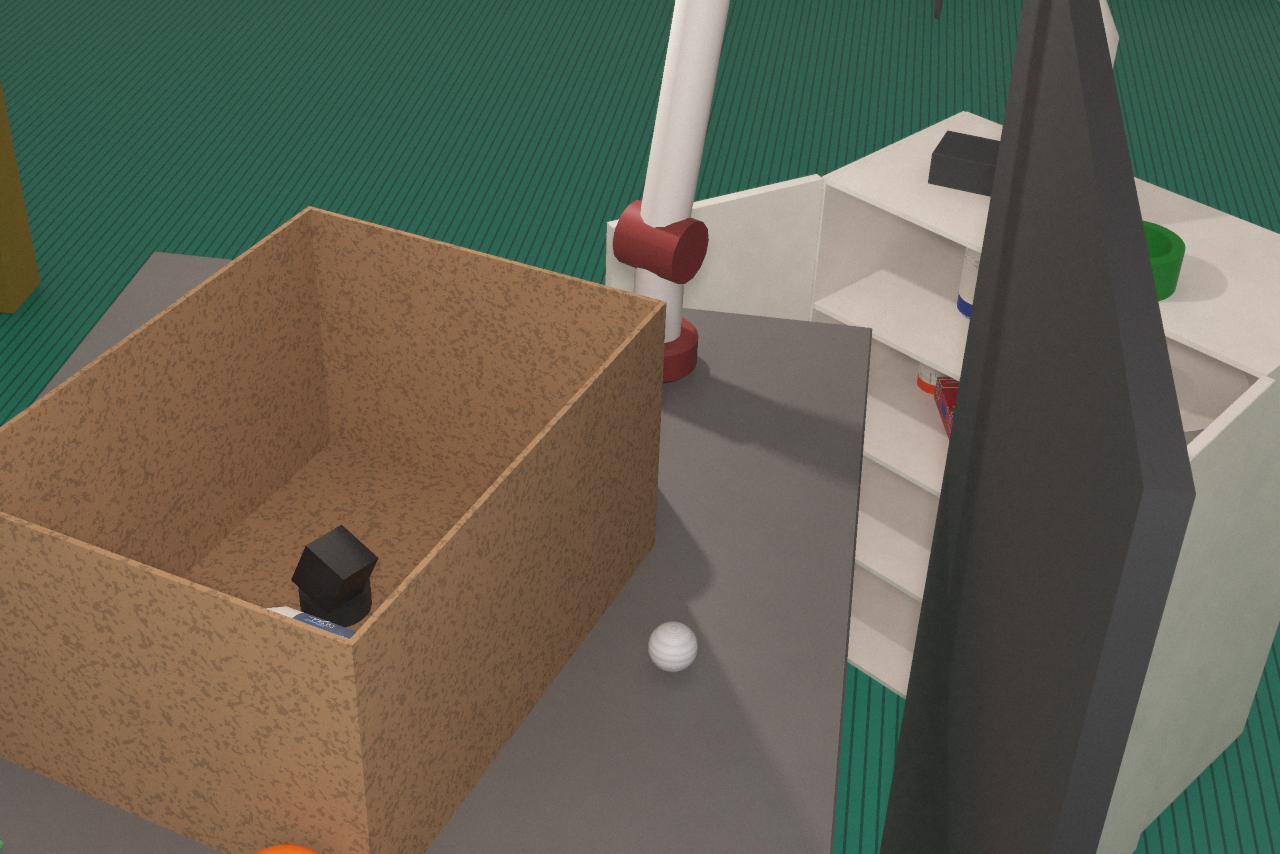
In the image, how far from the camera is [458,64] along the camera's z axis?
4.053m

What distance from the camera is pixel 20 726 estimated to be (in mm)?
1078

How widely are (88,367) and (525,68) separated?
3.065 meters

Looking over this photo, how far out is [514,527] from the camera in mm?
1045

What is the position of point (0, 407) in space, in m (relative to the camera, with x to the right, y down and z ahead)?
(-1.071, -0.033, 2.823)

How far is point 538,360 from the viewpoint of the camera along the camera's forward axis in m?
1.261

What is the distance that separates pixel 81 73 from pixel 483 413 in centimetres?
299.3

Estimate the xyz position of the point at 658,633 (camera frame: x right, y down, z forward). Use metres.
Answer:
(0.013, 0.145, 1.182)

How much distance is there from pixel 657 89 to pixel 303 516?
2.802 m

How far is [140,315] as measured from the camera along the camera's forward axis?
1.564m

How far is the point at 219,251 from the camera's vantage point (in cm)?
327.6

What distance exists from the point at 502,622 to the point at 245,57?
10.692 feet

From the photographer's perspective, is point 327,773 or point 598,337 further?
point 598,337

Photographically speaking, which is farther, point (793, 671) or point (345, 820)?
point (793, 671)

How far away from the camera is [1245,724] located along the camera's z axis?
230.4 cm

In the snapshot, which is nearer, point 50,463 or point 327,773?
point 327,773

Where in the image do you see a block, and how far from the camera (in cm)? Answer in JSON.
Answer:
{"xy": [334, 568], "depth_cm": 117.6}

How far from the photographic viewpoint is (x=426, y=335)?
1297 mm
